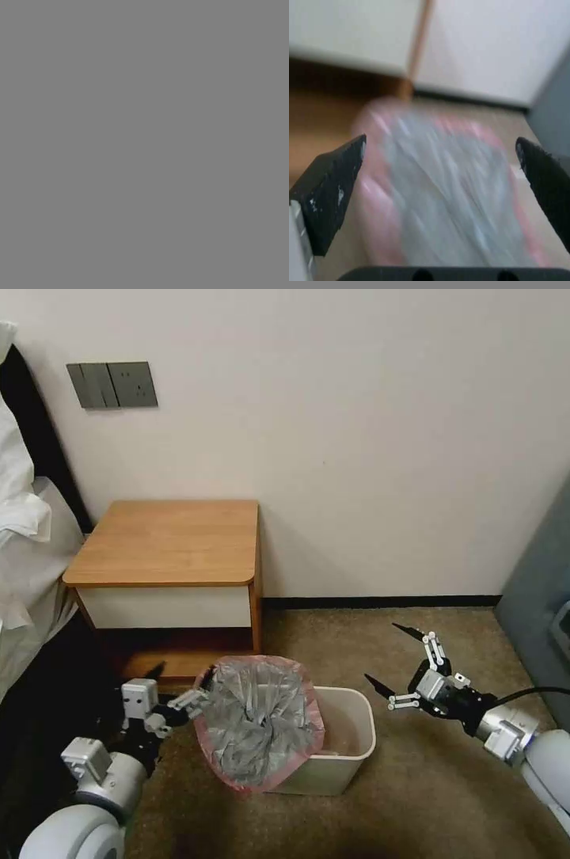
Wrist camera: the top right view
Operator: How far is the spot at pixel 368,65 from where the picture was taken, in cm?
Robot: about 28.8 centimeters
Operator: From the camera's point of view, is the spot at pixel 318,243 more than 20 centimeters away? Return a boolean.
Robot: false
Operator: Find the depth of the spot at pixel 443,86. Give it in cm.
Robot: about 75.3 centimeters
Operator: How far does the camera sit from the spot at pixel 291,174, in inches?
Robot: about 15.8 inches
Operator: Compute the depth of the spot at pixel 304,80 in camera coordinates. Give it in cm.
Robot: about 55.6 centimeters
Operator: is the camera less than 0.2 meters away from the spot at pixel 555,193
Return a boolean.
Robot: true
